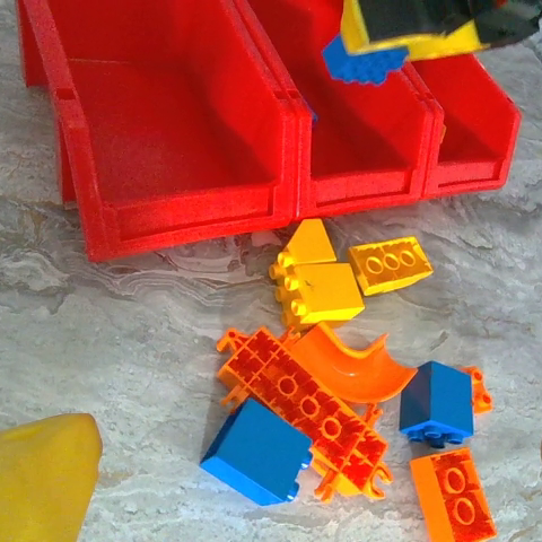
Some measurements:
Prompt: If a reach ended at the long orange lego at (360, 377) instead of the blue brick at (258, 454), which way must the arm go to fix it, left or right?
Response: Left.

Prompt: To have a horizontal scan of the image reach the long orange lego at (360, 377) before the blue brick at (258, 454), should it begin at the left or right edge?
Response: Right.

